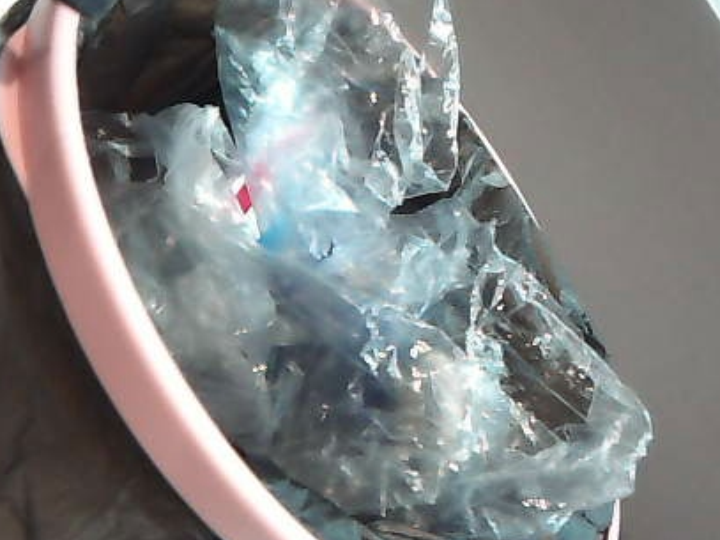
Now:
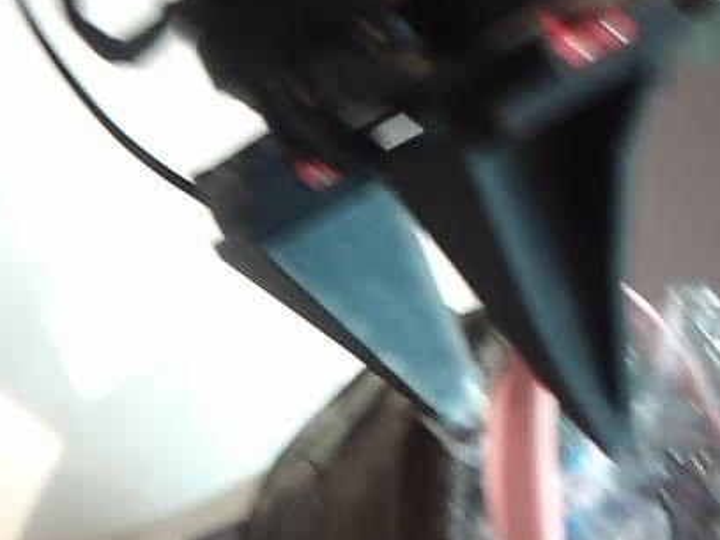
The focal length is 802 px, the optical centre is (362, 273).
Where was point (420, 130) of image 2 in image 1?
out of view
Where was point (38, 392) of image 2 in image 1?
out of view
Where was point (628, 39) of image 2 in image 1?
out of view
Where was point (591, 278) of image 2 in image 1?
moved
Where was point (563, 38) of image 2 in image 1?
out of view
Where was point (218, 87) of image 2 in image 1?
out of view
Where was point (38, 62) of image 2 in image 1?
out of view
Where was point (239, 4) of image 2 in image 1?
out of view
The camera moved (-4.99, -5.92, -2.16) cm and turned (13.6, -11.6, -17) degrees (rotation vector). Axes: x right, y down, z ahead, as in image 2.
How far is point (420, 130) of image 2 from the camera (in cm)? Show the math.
In image 1: out of view, so can't triangulate
Depth: about 14.3 cm
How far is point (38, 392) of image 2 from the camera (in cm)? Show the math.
In image 1: out of view, so can't triangulate
Depth: about 41.9 cm
